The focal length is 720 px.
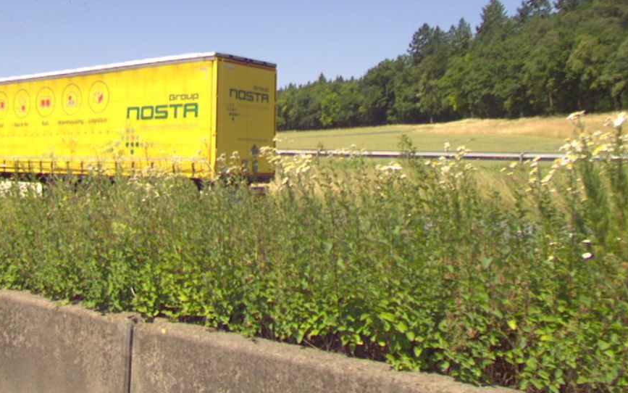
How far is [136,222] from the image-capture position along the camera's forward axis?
14.0ft

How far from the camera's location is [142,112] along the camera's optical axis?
17986 mm

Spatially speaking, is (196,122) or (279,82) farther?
(196,122)

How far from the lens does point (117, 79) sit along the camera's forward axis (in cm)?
1846

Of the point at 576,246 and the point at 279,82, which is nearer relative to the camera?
the point at 576,246

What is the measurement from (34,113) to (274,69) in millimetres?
8693

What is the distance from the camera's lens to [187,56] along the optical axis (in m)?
17.1

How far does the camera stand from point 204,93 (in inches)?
667

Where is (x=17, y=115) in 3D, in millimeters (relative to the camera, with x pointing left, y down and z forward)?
(8964, -2344, 20726)

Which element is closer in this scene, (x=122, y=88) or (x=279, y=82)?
(x=279, y=82)

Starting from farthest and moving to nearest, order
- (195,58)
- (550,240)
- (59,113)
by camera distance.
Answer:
(59,113) > (195,58) > (550,240)

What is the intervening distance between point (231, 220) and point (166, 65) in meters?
14.5

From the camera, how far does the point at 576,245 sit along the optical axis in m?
3.27

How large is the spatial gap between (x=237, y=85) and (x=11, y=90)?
8733 mm

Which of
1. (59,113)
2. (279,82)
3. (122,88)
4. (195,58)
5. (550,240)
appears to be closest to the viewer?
(550,240)

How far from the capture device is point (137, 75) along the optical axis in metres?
18.0

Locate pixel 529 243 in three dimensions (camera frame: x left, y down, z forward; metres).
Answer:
(-0.93, 0.19, 3.51)

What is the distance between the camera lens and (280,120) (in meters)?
15.8

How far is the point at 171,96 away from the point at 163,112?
18.6 inches

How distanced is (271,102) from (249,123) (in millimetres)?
718

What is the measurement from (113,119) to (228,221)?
51.4ft

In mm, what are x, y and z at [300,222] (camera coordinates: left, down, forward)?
(80, 138, 4042)

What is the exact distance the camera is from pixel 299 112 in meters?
16.3
